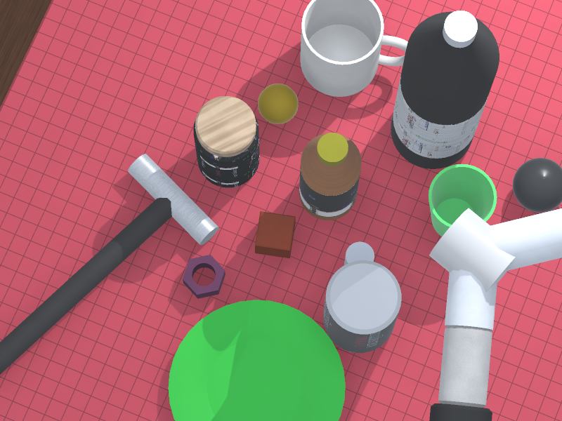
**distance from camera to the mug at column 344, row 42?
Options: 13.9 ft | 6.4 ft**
6.4 ft

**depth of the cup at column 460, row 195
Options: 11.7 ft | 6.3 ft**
6.3 ft

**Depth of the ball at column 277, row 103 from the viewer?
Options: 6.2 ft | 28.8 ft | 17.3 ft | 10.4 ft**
6.2 ft

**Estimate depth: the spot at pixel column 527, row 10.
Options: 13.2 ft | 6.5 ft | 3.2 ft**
6.5 ft

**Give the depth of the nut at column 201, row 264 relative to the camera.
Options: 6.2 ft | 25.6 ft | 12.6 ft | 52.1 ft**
6.2 ft

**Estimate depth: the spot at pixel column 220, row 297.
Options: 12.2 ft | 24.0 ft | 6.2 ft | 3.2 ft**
6.2 ft

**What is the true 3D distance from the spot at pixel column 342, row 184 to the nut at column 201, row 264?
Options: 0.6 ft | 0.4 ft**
0.6 ft

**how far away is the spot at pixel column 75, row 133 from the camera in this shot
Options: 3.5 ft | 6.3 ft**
6.3 ft

